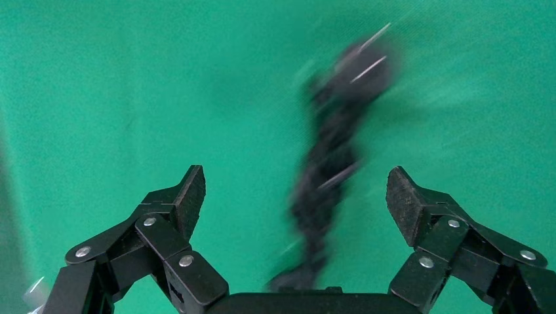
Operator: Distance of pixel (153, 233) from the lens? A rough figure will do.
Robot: I'd estimate 4 inches.
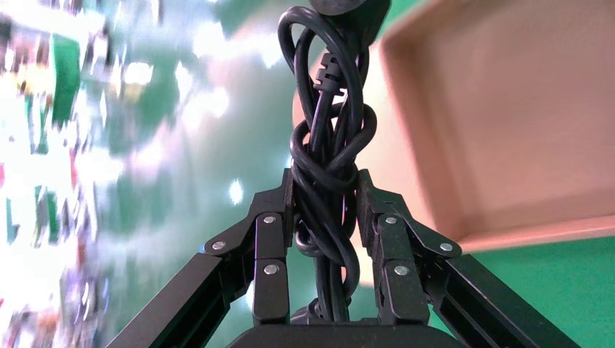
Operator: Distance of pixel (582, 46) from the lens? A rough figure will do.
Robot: I'd estimate 11 inches.
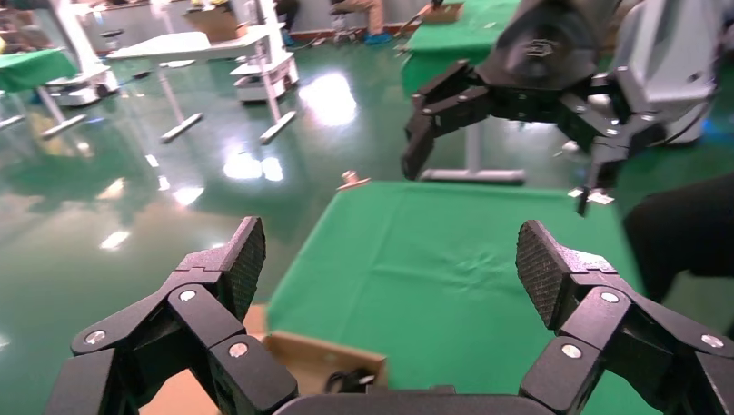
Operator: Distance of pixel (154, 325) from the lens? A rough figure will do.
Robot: I'd estimate 4 inches.
